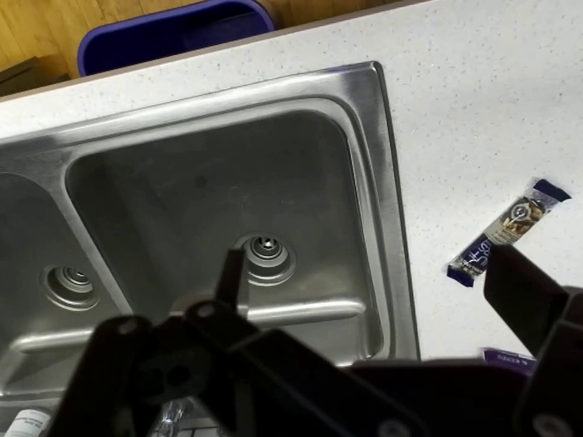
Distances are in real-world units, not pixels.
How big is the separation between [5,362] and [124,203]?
1.492 ft

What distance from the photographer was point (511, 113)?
46.1cm

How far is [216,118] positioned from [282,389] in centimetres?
43.5

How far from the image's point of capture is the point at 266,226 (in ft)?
2.353

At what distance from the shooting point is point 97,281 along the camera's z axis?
32.31 inches

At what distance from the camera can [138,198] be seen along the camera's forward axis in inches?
27.26

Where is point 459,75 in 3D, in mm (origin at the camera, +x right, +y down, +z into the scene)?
(167, -143, 444)

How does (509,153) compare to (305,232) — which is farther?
(305,232)

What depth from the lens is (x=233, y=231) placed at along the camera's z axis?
727 mm

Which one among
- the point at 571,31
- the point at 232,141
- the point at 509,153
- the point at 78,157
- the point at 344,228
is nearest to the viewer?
the point at 571,31

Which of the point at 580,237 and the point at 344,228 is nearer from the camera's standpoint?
the point at 580,237

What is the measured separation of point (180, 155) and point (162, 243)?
0.168m

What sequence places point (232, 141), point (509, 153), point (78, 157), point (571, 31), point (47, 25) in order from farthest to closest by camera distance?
point (47, 25) > point (232, 141) > point (78, 157) > point (509, 153) > point (571, 31)

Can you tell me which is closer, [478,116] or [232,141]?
[478,116]

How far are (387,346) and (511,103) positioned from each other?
14.91 inches

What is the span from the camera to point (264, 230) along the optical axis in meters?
0.724

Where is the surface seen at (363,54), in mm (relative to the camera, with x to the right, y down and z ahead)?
(71, -162, 439)

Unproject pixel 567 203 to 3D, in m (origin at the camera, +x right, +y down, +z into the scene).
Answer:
(0.316, -0.018, 0.513)

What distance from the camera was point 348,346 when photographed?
71.8cm

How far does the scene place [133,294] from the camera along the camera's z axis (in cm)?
66.8

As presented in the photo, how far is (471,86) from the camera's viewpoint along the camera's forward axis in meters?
0.449

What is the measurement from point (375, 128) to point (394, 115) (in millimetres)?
24

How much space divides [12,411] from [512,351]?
86.6 centimetres
